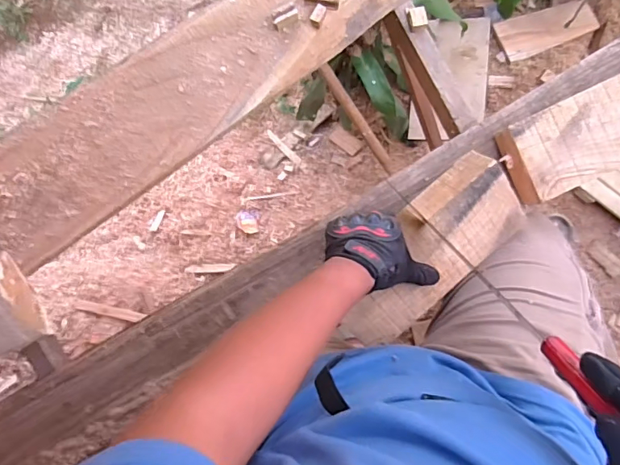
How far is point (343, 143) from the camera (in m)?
1.582
